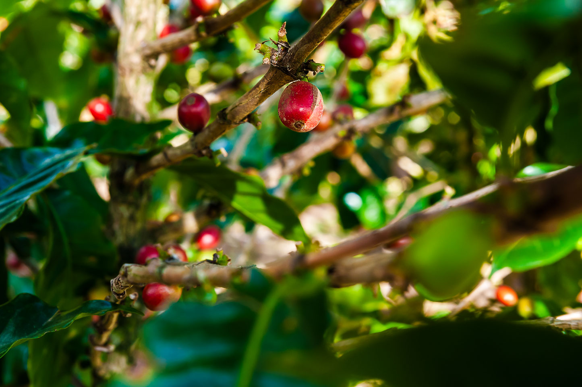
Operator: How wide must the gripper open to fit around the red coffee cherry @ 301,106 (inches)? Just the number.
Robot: 0.5
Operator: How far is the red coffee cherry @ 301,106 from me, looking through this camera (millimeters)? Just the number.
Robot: 132
